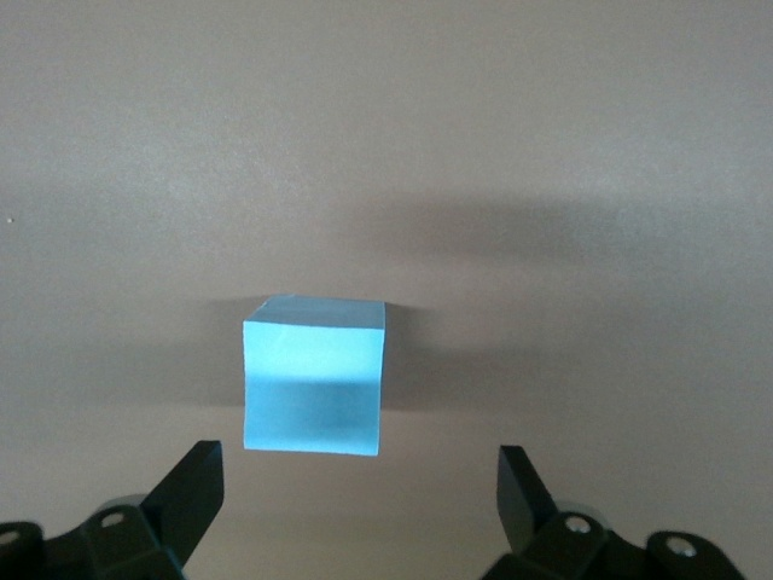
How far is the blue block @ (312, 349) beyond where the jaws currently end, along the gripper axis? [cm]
I'd say 3.3 cm.

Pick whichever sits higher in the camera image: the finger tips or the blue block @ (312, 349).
The blue block @ (312, 349) is higher in the camera image.

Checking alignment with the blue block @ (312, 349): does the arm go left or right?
Left for the blue block @ (312, 349).

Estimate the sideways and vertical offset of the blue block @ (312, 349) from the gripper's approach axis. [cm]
Go 2.2 cm to the left and 3.7 cm up.

